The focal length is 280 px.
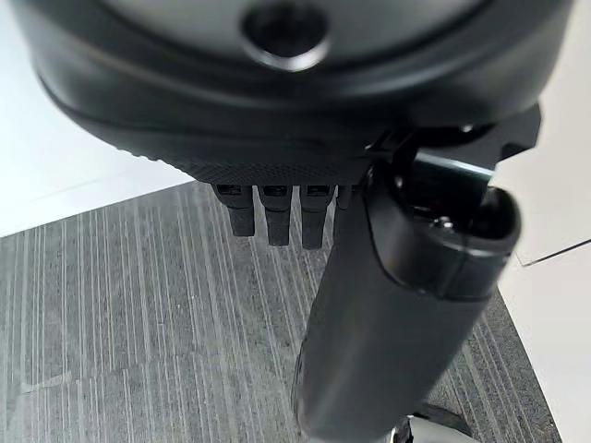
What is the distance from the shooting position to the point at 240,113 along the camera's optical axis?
50mm

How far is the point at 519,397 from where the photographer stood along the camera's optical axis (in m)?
0.493

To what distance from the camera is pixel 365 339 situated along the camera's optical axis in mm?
68

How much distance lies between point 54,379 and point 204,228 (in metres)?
0.396

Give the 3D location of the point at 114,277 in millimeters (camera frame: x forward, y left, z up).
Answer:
(576, 402, -92)

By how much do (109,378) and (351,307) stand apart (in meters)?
0.652

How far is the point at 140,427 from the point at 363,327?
63.4 cm

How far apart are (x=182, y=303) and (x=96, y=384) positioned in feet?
0.681

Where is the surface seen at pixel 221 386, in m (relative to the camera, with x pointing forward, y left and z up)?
(0.528, 0.166, -0.289)

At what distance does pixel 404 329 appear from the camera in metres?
0.063

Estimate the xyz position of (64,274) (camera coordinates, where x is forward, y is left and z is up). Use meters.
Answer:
(0.581, 0.510, -0.087)

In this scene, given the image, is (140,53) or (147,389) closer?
(140,53)

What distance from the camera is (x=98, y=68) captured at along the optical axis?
46mm

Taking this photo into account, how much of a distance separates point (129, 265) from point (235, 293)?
0.756 ft

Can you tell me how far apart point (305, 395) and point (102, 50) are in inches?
3.93

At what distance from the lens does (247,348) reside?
0.542 meters

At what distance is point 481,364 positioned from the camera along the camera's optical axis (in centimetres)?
51.1

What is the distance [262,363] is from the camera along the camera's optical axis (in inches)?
21.03

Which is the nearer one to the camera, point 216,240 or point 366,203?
point 366,203

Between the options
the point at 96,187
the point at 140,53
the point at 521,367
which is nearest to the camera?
the point at 140,53

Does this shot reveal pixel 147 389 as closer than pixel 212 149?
No

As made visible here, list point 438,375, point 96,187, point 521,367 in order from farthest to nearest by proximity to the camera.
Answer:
1. point 96,187
2. point 521,367
3. point 438,375

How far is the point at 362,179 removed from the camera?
6.6 cm
